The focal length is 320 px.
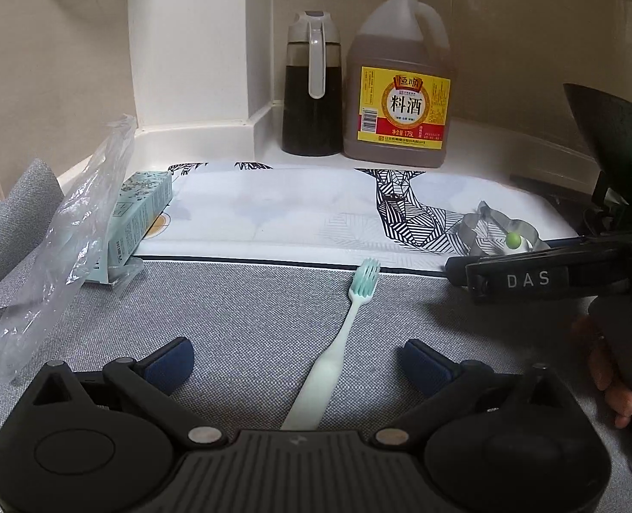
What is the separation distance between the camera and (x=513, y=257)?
0.469ft

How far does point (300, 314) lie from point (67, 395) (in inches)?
5.00

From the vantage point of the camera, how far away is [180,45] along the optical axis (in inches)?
11.36

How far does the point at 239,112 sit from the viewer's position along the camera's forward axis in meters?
0.344

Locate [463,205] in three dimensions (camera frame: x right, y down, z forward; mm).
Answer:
(138, -49, 276)

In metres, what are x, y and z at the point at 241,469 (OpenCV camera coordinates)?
(-0.013, 0.039, 0.049)

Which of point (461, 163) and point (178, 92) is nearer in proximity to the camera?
point (178, 92)

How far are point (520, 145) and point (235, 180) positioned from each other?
48.4cm

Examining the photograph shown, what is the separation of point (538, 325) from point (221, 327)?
0.194 meters

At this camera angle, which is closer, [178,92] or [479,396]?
[479,396]

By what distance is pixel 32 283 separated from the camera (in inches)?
5.89

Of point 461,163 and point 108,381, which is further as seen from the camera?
point 461,163

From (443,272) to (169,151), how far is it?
0.342 meters

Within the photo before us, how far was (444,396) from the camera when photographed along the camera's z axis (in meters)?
0.077

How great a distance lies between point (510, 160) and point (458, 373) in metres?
0.527

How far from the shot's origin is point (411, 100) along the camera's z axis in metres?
0.350

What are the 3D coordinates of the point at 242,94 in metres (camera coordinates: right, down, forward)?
(-0.083, -0.188, 0.331)

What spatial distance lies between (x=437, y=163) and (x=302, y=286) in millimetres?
313

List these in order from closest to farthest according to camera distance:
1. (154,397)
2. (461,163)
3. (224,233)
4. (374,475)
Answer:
1. (374,475)
2. (154,397)
3. (224,233)
4. (461,163)

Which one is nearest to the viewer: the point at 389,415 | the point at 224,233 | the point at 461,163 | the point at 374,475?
the point at 374,475

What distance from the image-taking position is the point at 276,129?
441 mm

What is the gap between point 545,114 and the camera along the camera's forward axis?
43.7cm

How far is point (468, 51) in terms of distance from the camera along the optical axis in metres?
0.393
